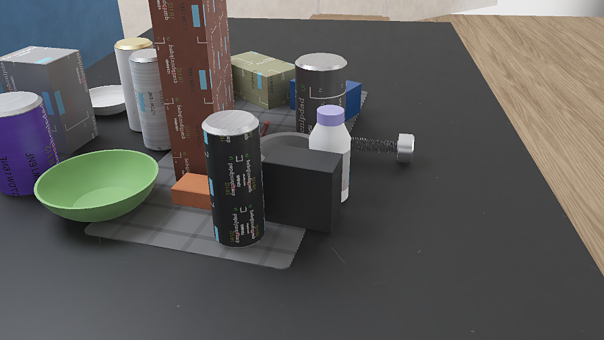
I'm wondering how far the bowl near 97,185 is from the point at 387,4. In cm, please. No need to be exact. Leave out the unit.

240

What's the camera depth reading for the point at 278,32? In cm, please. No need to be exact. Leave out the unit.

128

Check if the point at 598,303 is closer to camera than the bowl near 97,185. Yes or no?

yes

